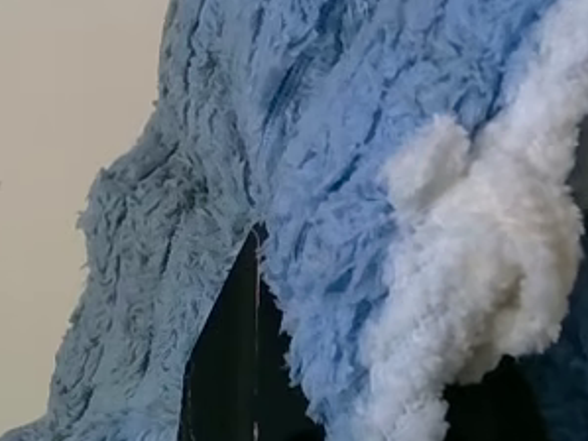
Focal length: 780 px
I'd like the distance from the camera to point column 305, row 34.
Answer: approx. 9.8 cm
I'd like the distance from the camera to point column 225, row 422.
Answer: approx. 7.8 cm
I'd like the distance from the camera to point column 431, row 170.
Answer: approx. 7.5 cm
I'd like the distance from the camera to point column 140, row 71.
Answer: approx. 18.8 cm
